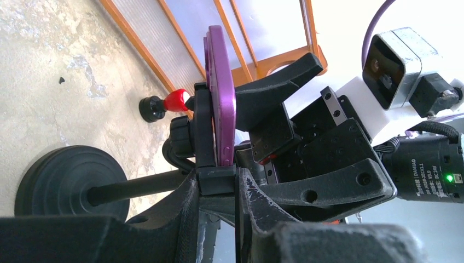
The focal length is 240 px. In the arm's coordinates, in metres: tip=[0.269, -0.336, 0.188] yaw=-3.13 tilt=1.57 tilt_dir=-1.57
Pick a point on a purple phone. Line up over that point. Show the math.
Purple phone: at (219, 82)
Where the gripper would land: (33, 220)
Offset right in the image: about -0.060 m (as if seen from straight overhead; perspective puts the point's pixel right of the landing spot)
Offset up in the image: about 0.004 m
Image right, in the arm's axes = (cos(yaw), sin(yaw)) = (cos(-3.13), sin(-3.13)) = (-1.000, -0.012)
Image up, in the arm's axes = (-sin(yaw), cos(yaw)) = (0.012, -1.000)
Move = offset right * image right + offset up * image up = -0.060 * (-1.000, -0.012) + 0.004 * (0.012, -1.000) = (0.060, -0.003) m
Goal = tip + move = (0.269, -0.336) + (0.060, -0.003) = (0.329, -0.339) m
Length of the move = sqrt(0.060^2 + (-0.003)^2) = 0.060 m
Lined up before the move (within 0.02 m)? 0.060 >= 0.02, so no
